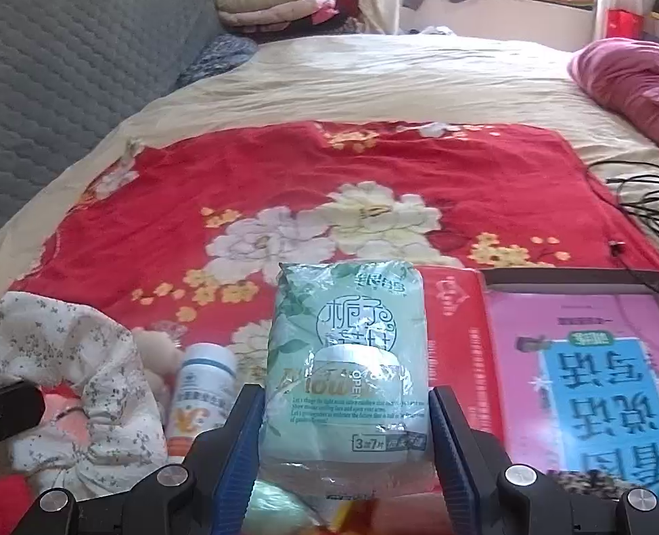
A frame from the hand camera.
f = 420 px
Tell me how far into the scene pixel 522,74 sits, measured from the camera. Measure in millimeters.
1075 millimeters

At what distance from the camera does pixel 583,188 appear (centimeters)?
54.7 centimeters

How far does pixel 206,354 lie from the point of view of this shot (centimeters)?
32.6 centimeters

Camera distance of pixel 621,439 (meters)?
0.252 meters

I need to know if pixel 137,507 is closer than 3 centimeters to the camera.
no

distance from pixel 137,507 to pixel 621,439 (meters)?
0.341 meters

